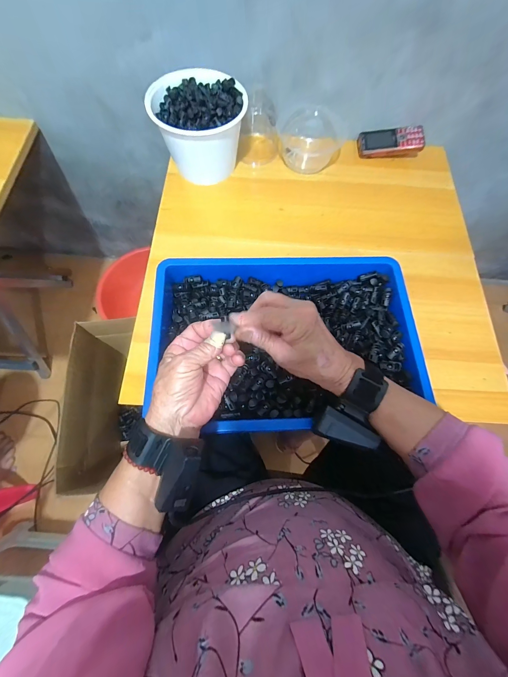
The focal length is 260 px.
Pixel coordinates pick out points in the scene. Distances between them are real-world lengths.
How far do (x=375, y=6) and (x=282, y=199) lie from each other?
29.1 cm

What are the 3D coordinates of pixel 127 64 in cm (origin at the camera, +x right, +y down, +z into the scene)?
(-23.1, -50.1, 48.2)

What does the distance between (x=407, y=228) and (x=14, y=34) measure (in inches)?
30.78

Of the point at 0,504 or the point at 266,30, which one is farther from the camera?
the point at 0,504

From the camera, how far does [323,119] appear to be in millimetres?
541

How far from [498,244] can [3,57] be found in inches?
54.07

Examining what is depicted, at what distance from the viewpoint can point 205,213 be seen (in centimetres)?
53.4

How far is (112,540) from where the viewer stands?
246 millimetres

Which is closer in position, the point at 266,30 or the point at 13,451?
the point at 266,30

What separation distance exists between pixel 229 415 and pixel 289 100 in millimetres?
602

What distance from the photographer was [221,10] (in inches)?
16.60

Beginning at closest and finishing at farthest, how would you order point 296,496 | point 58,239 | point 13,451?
point 296,496 → point 13,451 → point 58,239

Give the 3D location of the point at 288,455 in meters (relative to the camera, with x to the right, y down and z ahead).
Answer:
(0.107, 0.357, 0.805)

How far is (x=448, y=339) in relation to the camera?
1.435 feet

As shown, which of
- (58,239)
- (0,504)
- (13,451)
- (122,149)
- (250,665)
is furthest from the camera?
(58,239)

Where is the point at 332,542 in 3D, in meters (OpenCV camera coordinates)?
(0.087, 0.227, 0.292)

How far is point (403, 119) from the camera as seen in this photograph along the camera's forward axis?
539mm

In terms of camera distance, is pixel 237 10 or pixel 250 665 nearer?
pixel 250 665

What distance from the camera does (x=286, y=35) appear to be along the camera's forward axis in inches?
17.06

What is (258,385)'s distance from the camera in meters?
0.34

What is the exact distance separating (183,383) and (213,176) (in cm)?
45.2

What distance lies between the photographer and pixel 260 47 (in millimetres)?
448

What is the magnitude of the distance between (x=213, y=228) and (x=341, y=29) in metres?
0.37
